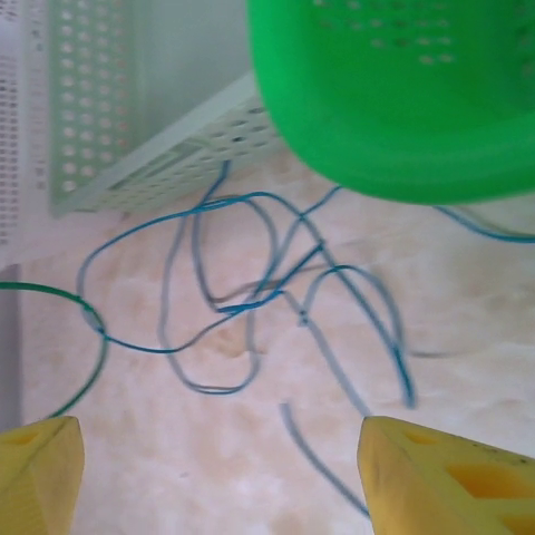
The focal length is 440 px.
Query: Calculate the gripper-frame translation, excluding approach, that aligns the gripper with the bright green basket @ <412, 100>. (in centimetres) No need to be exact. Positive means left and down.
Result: [-6, -6]
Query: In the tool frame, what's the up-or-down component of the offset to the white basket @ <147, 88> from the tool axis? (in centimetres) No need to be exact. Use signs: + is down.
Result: -5
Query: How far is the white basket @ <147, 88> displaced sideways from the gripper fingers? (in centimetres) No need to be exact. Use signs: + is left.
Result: 6
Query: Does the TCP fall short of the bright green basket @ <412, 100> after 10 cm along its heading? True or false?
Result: false
